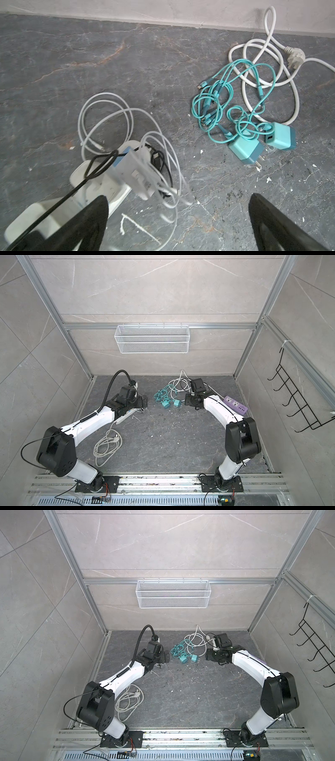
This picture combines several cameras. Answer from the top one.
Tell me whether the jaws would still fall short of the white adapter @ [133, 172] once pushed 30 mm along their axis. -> Yes.
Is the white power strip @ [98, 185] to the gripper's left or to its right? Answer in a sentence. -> With respect to the fingers, the white power strip @ [98, 185] is located on the left.
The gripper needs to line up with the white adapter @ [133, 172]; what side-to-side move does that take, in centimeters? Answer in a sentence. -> Measured sideways from the fingers, the position of the white adapter @ [133, 172] is 4.9 cm to the left.
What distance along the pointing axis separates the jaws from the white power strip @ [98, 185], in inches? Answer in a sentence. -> Along the tool axis, the white power strip @ [98, 185] sits beyond the tool tip by 1.7 in.
